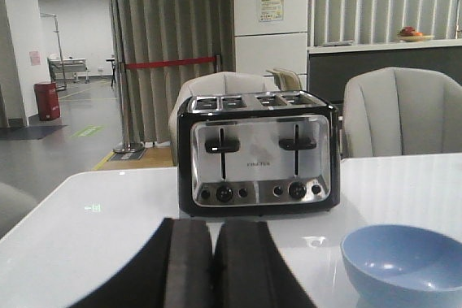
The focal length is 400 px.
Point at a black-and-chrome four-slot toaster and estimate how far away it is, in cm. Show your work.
Pixel: (259, 153)
Opposite edges: (178, 156), (339, 150)
Size in pixels = √((339 − 178)² + (156 − 150)²) = 161 px
True size ≈ 25.0 cm
Distance from the camera = focal length × true size / size in pixels = 400 × 25.0 / 161 = 62.1 cm
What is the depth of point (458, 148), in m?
1.29
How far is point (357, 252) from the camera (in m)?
0.47
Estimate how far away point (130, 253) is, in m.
0.56
